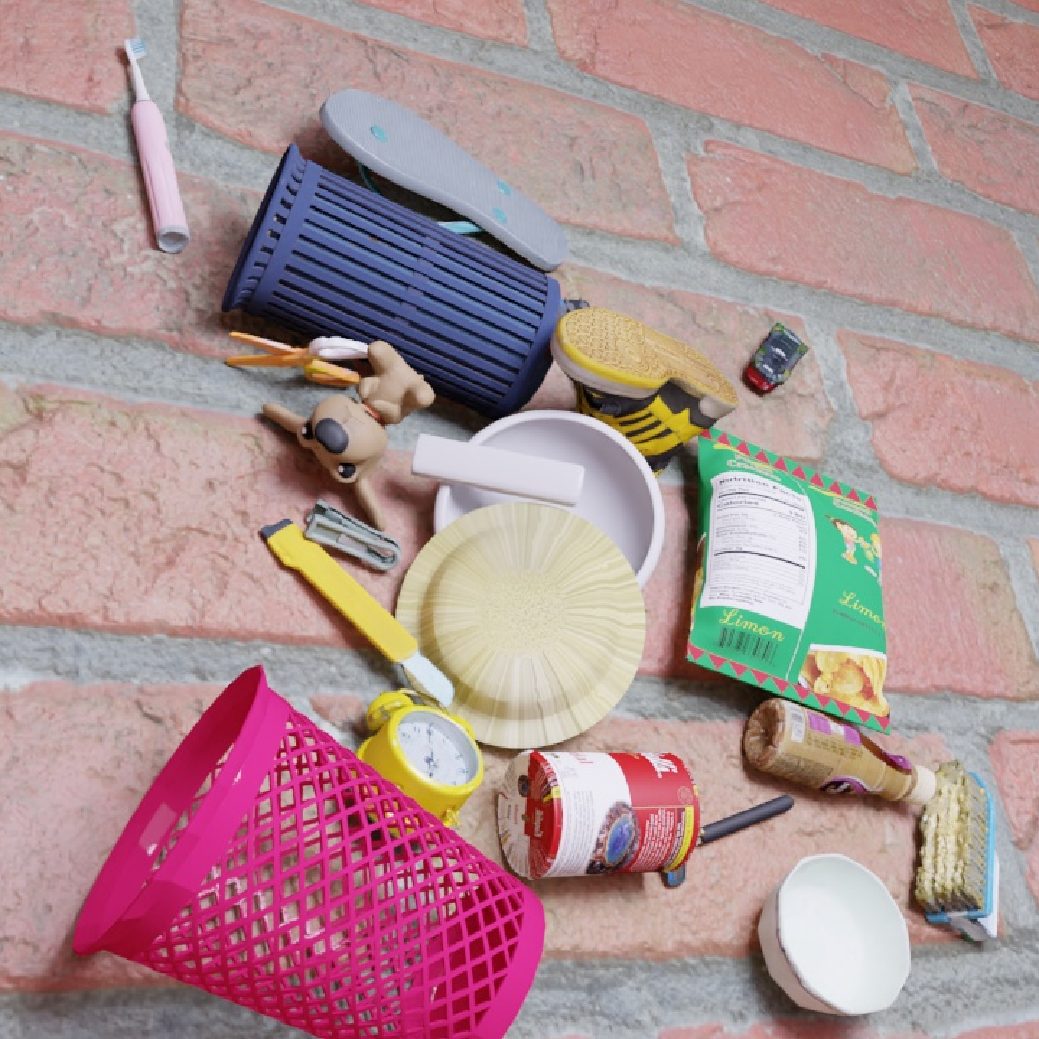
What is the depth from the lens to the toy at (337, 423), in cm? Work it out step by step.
Edges: (262, 405), (385, 525)
Physical size parallel to the image plane ~ 12.9 cm
Apparent size = sqrt((385 - 262)**2 + (525 - 405)**2) = 172 px
Focal length ~ 1320 px
Depth = focal length * physical size / apparent size = 1320 * 12.9 / 172 = 99.0 cm
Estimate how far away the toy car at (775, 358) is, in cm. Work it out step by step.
Edges: (795, 333), (753, 390)
Physical size parallel to the image plane ~ 7.0 cm
Apparent size = sqrt((795 - 753)**2 + (390 - 333)**2) = 71 px
Depth = focal length * physical size / apparent size = 1320 * 7.0 / 71 = 130.1 cm
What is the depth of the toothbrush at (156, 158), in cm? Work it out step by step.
Edges: (129, 38), (175, 253)
Physical size parallel to the image plane ~ 18.2 cm
Apparent size = sqrt((175 - 129)**2 + (253 - 38)**2) = 220 px
Depth = focal length * physical size / apparent size = 1320 * 18.2 / 220 = 109.2 cm
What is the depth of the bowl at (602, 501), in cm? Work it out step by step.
Edges: (438, 488), (663, 543)
Physical size parallel to the image plane ~ 18.2 cm
Apparent size = sqrt((663 - 438)**2 + (543 - 488)**2) = 232 px
Depth = focal length * physical size / apparent size = 1320 * 18.2 / 232 = 103.6 cm
